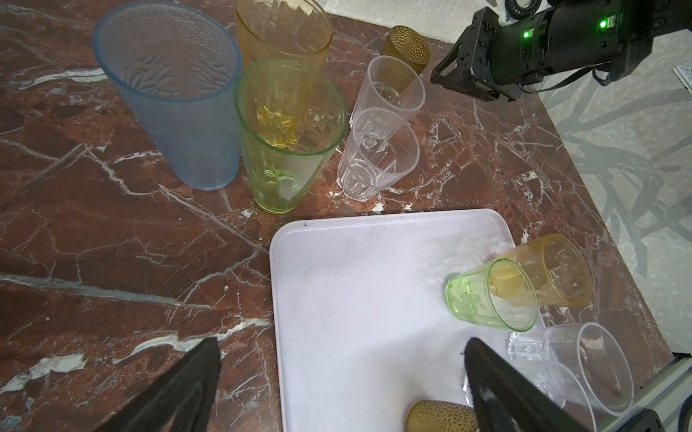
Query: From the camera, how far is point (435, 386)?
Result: 28.5 cm
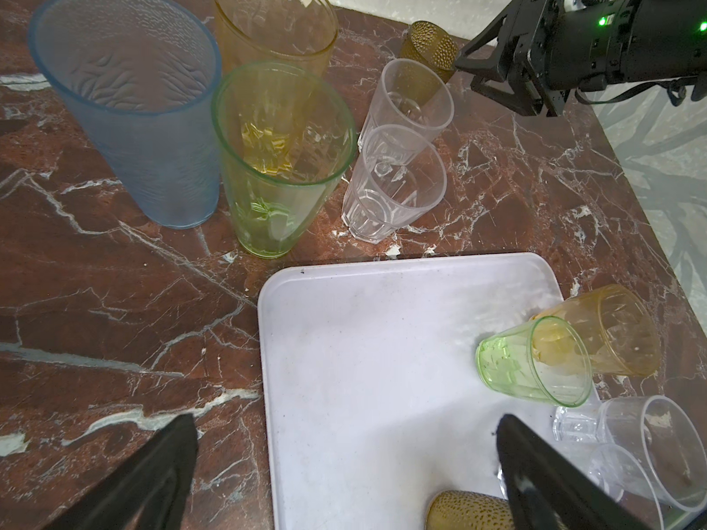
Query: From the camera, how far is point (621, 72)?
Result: 23.8 cm
